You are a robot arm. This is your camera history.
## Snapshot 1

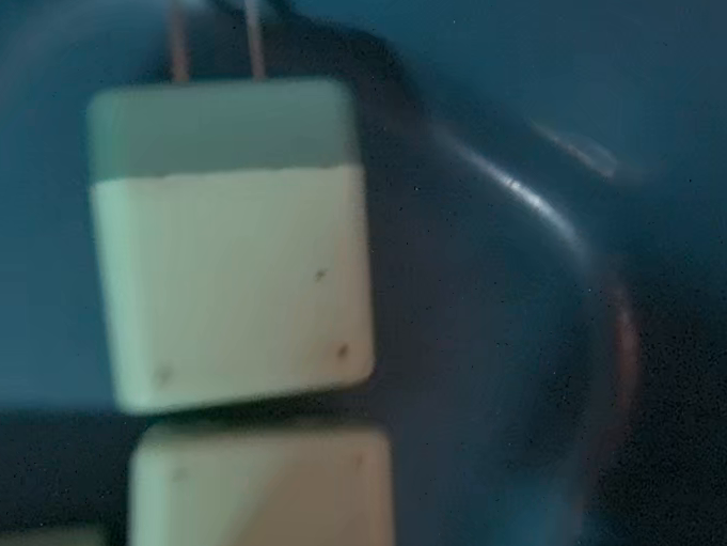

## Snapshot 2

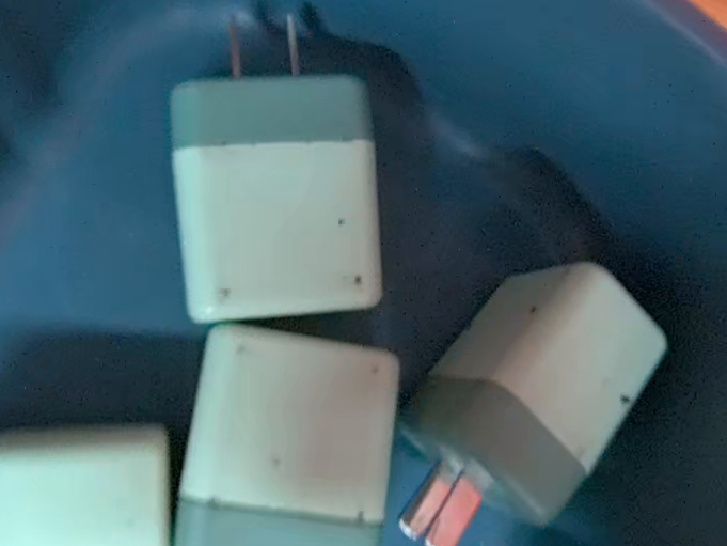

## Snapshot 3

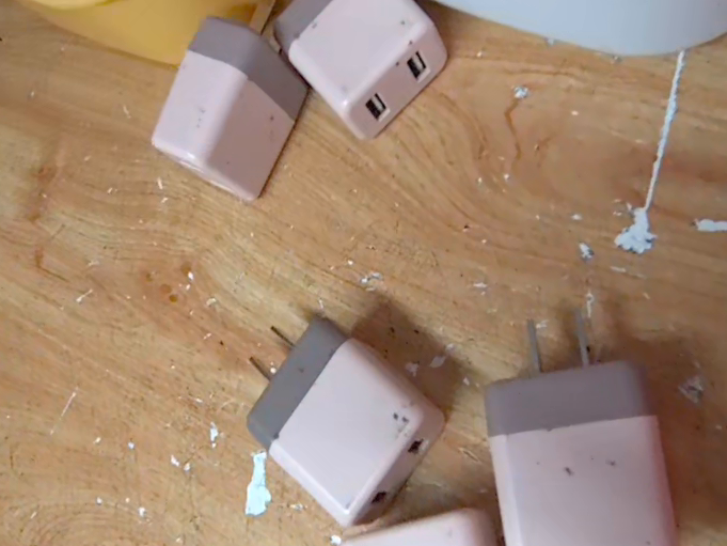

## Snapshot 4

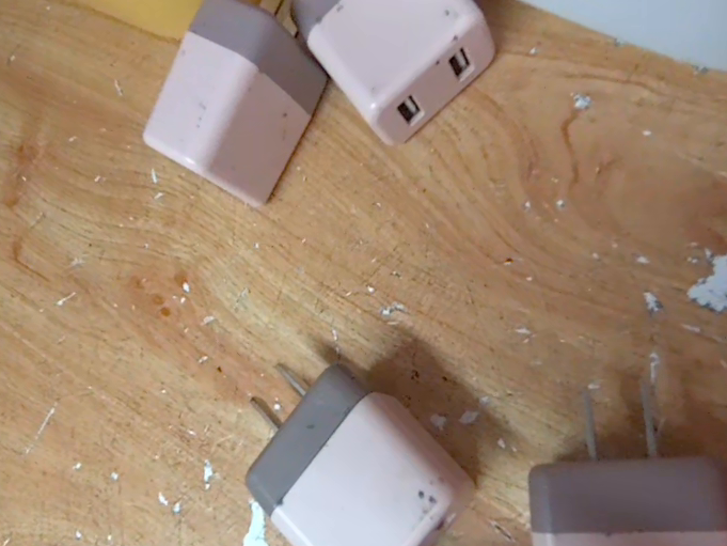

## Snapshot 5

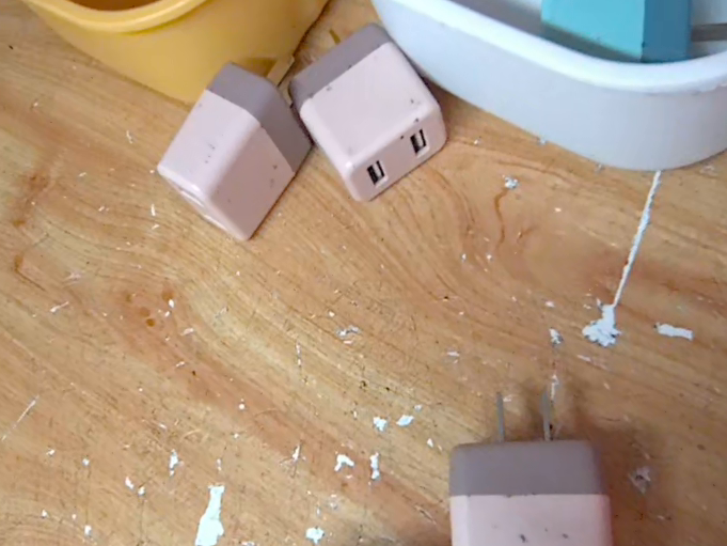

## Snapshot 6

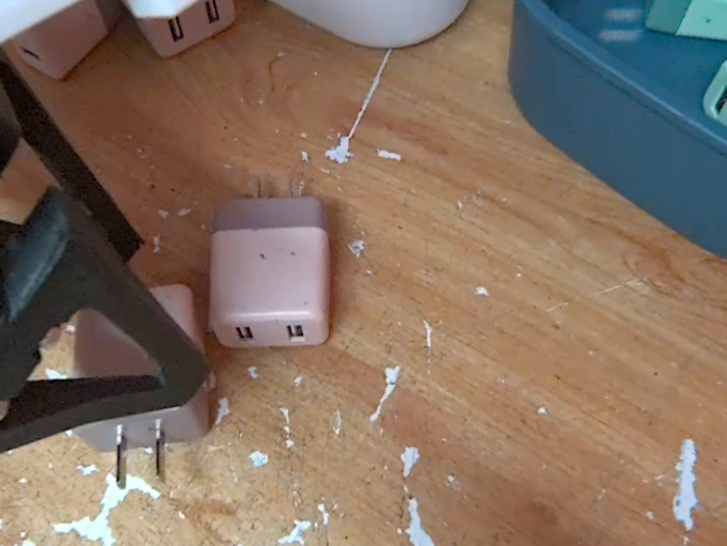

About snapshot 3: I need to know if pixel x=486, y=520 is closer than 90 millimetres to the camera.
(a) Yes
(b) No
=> b
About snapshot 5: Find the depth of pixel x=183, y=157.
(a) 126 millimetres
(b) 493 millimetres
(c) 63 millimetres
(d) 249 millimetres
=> d
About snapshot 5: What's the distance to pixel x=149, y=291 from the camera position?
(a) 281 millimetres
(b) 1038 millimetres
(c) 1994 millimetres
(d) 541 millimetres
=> a
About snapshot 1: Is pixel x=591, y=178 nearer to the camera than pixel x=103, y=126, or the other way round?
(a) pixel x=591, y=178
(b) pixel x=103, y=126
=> b
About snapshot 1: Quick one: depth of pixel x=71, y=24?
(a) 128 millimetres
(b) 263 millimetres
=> a
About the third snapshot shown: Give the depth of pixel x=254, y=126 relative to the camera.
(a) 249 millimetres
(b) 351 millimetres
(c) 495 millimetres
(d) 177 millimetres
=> a
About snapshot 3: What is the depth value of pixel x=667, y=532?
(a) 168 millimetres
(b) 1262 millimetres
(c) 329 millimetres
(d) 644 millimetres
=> a
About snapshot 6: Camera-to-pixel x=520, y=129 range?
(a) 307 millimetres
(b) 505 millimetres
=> a
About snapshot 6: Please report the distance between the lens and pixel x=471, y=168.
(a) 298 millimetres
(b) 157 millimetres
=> a
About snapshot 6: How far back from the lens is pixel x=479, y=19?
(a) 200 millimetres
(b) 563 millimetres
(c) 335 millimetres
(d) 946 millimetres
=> c
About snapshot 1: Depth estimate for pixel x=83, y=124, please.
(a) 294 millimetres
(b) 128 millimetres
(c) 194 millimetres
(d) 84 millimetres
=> b
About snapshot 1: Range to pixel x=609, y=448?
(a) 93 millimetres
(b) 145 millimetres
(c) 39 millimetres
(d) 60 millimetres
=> b
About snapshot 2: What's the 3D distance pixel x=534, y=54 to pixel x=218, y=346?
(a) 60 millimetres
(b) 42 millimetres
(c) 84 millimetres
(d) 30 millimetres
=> c
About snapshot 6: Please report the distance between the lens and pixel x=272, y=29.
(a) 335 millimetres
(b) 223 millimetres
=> a
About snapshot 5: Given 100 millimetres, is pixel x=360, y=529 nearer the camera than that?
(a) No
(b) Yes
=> a
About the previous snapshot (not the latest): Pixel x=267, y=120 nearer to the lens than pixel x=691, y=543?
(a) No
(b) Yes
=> a
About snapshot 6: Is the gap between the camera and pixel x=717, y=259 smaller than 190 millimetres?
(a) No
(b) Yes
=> a
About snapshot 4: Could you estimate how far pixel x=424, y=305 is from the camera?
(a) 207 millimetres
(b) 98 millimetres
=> a
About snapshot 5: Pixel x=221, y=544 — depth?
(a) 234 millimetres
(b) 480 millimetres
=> a
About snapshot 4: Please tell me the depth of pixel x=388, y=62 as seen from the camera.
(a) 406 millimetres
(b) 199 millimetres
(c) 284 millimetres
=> b
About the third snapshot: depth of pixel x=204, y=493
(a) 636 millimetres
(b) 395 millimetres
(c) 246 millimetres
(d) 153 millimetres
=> c
